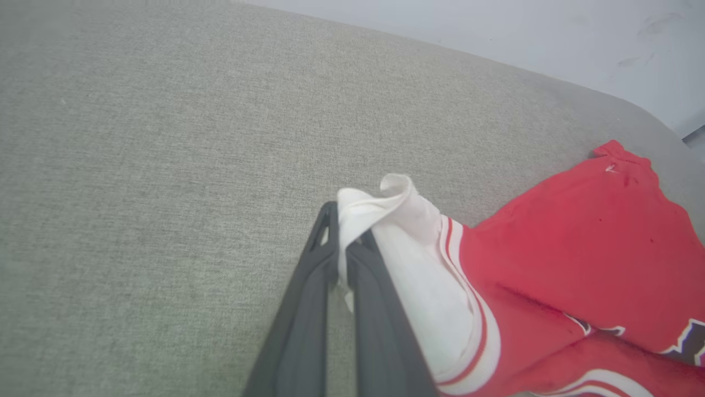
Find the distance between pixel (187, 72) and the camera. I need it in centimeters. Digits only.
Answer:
23.6
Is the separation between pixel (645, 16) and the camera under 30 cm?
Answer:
No.
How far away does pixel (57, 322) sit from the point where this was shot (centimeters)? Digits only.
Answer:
12.2
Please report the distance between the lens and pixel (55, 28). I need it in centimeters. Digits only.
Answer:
24.6
